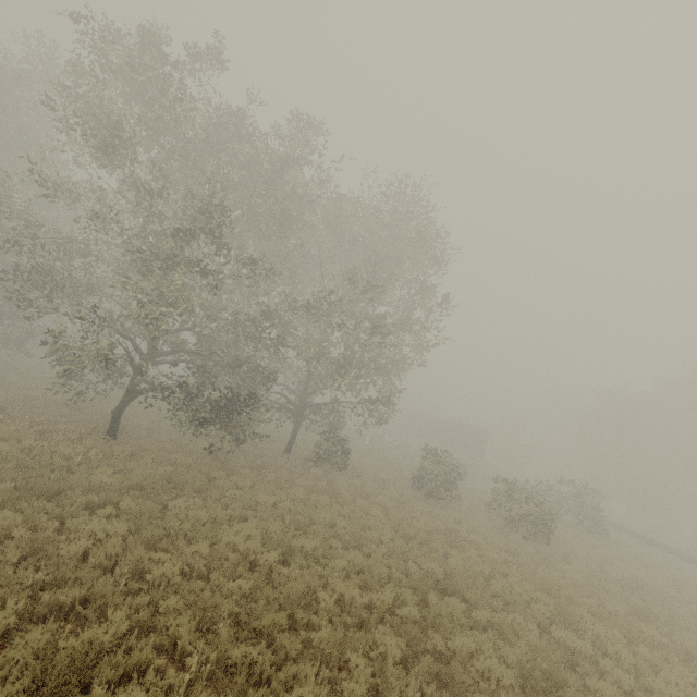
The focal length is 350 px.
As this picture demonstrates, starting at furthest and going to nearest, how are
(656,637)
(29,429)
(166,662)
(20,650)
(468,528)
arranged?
1. (468,528)
2. (29,429)
3. (656,637)
4. (166,662)
5. (20,650)

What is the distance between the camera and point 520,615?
9539 millimetres

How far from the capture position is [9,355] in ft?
82.2

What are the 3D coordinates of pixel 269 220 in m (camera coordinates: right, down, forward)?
(-3.71, -6.02, 16.39)

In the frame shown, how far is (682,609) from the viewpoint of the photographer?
42.1 feet

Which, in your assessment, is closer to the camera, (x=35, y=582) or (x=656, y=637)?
(x=35, y=582)

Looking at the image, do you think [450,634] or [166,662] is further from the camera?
[450,634]

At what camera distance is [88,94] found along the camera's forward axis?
1138cm

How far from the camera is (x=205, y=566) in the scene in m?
8.05

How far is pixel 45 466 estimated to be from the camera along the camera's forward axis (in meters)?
10.6

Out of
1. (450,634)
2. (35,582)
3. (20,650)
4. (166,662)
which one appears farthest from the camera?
(450,634)

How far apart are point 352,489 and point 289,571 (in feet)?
27.9

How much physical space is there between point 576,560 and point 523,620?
952 centimetres

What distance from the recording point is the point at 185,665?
18.4ft

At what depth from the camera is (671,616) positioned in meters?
12.2

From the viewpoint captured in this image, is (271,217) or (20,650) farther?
(271,217)

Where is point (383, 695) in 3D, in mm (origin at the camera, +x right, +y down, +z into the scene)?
(592, 5797, 5824)

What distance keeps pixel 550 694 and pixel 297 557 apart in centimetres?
591

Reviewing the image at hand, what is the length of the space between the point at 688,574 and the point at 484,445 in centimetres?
2677

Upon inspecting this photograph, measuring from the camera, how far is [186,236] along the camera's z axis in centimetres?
1088
